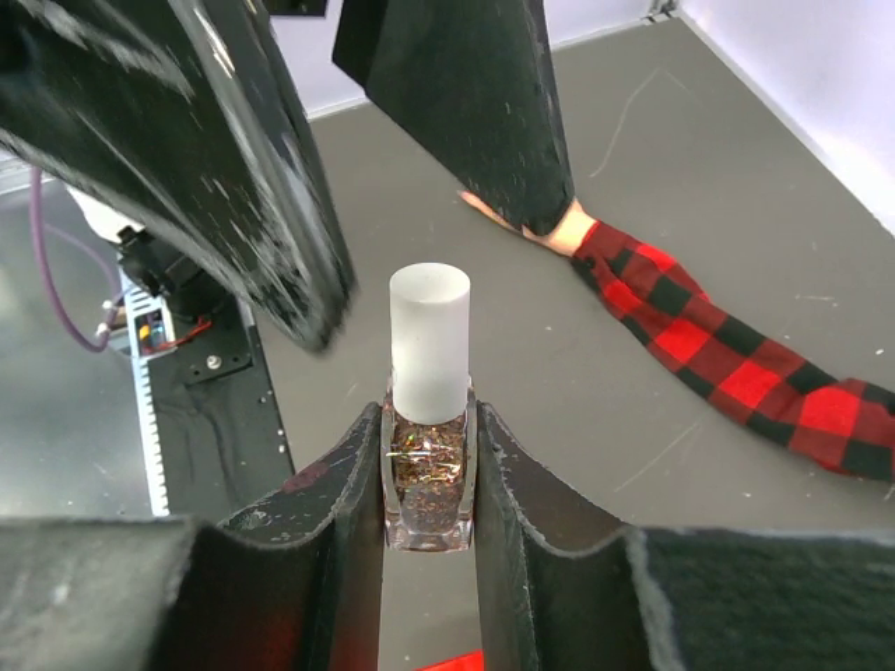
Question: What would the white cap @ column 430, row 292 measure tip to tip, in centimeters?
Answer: It's 3.2 centimeters long.

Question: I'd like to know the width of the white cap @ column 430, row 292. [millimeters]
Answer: 14 millimeters, roughly.

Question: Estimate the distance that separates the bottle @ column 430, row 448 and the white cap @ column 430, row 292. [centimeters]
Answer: About 3.2 centimeters apart.

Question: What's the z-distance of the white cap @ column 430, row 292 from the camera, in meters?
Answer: About 0.099 meters from the camera.

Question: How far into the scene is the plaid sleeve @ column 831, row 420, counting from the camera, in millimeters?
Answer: Maybe 461 millimeters.

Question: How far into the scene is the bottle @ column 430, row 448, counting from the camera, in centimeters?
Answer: It's roughly 11.0 centimeters from the lens.

